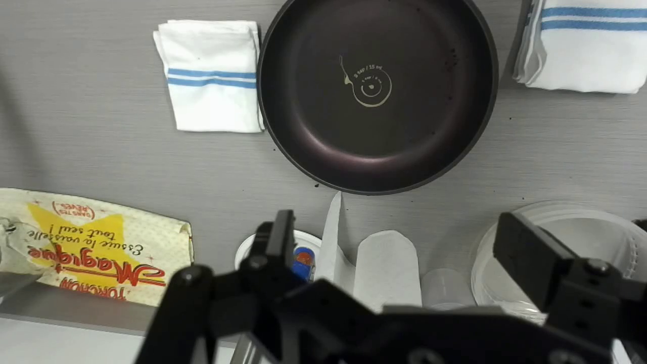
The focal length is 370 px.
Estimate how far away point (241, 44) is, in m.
0.53
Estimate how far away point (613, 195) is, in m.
0.56
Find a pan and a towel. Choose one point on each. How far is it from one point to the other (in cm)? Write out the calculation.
Pan: pixel (378, 67), depth ~ 51.6 cm
Towel: pixel (208, 49), depth ~ 54.4 cm
Offset in the image plane ~ 24.8 cm
Depth offset = 54.4 - 51.6 = 2.8 cm
Straight-line distance = sqrt(offset in the image plane**2 + depth offset**2) = sqrt(24.8**2 + 2.8**2) = 25.0 cm
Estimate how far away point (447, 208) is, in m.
0.62
